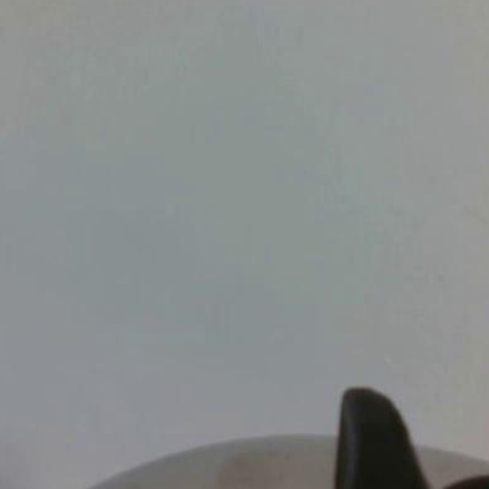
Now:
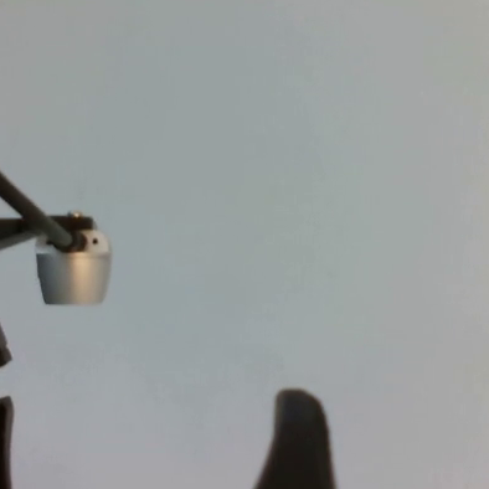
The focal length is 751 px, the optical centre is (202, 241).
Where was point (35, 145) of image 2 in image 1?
out of view
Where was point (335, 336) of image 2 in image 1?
[165, 57]
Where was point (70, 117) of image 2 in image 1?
out of view
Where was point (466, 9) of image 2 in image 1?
out of view
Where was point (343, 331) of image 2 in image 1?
[171, 48]
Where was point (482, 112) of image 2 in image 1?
out of view
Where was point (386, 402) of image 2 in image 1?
[235, 111]
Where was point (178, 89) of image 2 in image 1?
out of view
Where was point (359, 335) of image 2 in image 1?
[189, 46]
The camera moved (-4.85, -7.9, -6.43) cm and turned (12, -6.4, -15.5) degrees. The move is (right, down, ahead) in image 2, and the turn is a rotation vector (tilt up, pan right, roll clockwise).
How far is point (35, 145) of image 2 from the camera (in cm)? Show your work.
Match in image 1: out of view, so can't triangulate
Estimated depth ≈ 61.7 cm
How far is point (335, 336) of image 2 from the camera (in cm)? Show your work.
Match in image 1: (165, 57)
Lens distortion: small
Without the rotation = (165, 57) rotated by (-12, 6.4, 15.5) degrees = (277, 224)
Shift in y = 224 - 336 = -112 px
Pixels from centre = 224 - 241 = -17 px
Depth = (focal length · move down - pixels from centre · move ahead) / shift = (751 · (-7.9) - (-17) · (-6.43)) / (-112) = (-5932.9 - 109.31) / (-112) = -6042.21 / (-112) = 53.9 cm
